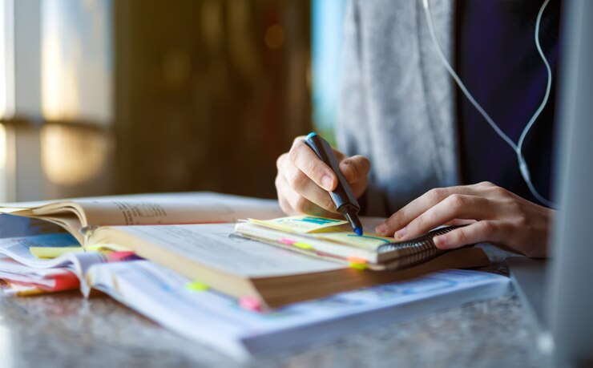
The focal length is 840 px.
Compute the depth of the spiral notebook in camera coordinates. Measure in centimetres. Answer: 69.0cm.
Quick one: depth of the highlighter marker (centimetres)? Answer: 81.1cm.
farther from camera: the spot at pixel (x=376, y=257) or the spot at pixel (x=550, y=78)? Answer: The spot at pixel (x=550, y=78).
